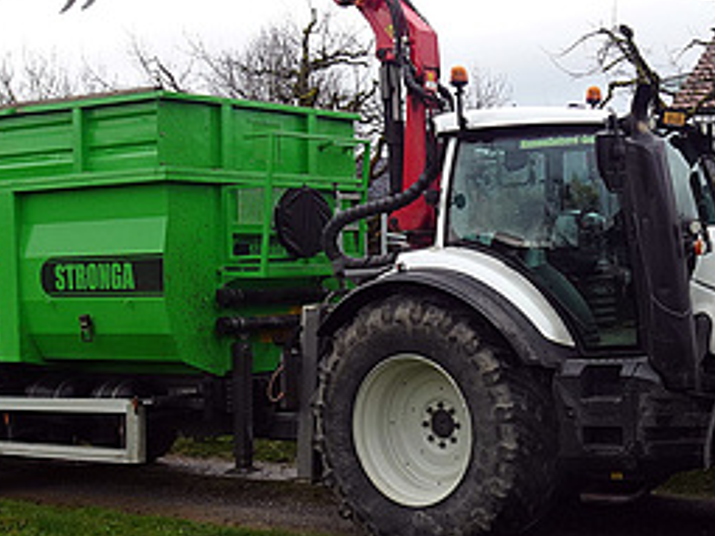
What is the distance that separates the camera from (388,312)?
772 cm

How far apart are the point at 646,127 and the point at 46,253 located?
14.8 feet

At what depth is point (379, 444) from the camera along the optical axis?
7950 mm

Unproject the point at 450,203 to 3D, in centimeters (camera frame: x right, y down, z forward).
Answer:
(53, -37, 781)

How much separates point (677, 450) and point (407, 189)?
2.47 metres

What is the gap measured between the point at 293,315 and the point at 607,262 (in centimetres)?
279

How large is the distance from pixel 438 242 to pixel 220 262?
6.32ft

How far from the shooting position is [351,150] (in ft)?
33.8

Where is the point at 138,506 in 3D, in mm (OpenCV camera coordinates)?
(-1502, 1654, 9905)

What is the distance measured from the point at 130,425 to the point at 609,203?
3832 mm

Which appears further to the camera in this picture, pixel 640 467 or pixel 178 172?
pixel 178 172

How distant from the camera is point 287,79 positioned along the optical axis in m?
22.8

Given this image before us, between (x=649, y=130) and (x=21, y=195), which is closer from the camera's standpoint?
(x=649, y=130)

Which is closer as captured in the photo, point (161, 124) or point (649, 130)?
point (649, 130)

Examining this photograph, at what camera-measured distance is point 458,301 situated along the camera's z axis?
7.51 metres

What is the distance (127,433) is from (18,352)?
1072mm

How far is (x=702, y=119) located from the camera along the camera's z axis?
810 centimetres

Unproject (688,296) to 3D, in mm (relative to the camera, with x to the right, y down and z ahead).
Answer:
(1697, 150, 6844)

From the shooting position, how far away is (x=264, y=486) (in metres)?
10.3

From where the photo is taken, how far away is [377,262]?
27.1 ft

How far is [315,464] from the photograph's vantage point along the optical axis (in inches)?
327
